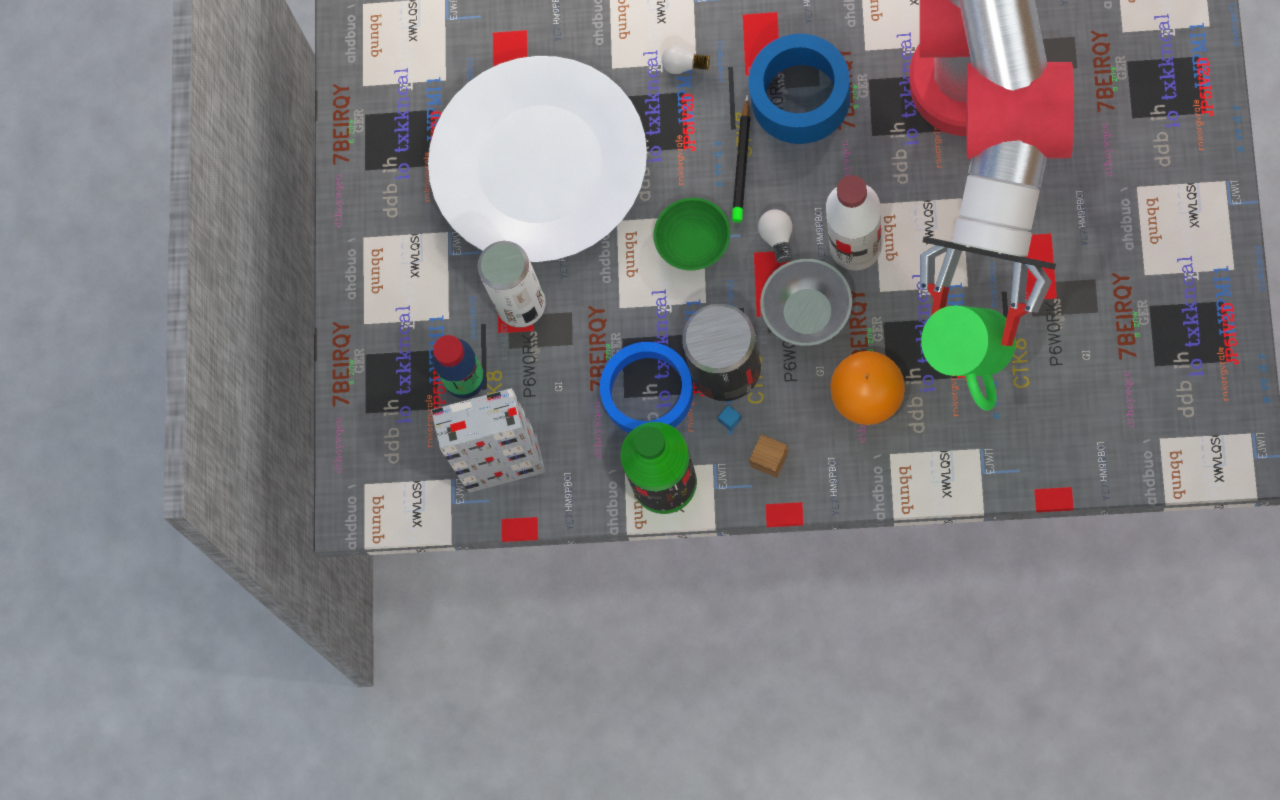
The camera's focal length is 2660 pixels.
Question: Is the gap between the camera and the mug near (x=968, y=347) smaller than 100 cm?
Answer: no

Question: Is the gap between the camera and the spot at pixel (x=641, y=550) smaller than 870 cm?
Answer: yes

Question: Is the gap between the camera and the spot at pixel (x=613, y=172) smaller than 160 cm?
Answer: no

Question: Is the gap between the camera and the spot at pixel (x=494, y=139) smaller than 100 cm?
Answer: no

